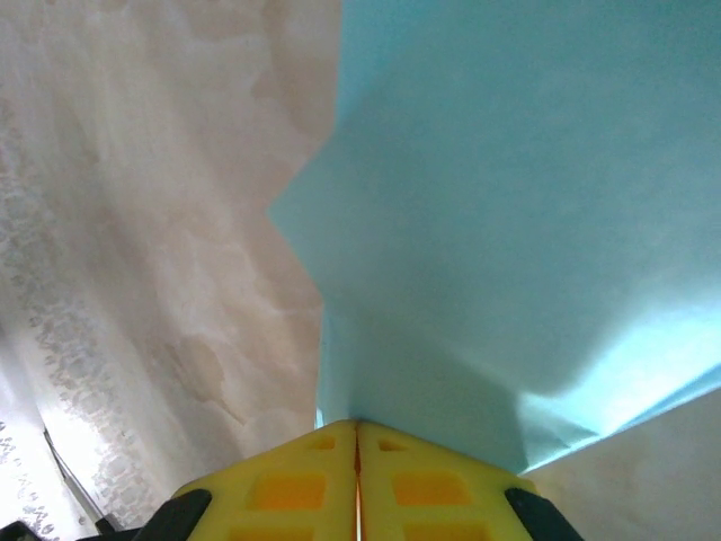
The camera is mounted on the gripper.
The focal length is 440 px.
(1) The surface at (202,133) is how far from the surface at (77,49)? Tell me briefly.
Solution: Somewhere around 2.5 inches.
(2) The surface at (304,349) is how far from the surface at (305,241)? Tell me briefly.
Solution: Somewhere around 1.0 inches.
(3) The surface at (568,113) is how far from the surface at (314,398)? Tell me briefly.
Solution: Somewhere around 3.1 inches.
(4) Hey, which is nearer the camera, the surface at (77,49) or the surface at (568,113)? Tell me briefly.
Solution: Should be the surface at (568,113).
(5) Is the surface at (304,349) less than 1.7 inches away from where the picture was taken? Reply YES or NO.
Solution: NO
